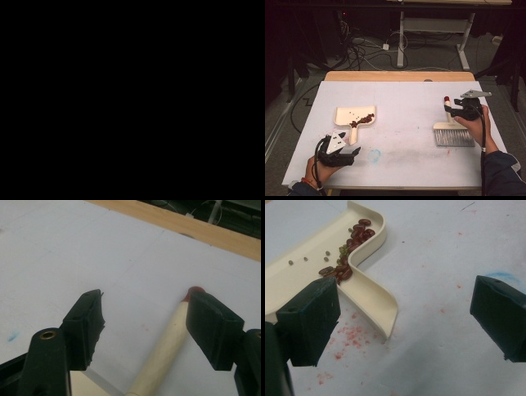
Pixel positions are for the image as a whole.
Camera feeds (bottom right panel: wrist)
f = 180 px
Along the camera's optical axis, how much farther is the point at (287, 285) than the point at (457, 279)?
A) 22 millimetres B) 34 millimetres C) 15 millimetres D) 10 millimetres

B

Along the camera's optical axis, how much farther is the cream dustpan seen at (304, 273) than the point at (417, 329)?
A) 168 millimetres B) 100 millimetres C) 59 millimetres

C

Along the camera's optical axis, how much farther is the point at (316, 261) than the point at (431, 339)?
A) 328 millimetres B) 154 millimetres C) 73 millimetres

C

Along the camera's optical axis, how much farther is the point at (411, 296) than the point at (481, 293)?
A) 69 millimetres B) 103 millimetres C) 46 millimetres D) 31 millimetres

A

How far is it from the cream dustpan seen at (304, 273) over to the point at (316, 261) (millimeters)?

20 millimetres

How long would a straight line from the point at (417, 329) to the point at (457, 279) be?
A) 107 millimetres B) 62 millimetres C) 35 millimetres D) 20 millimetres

B

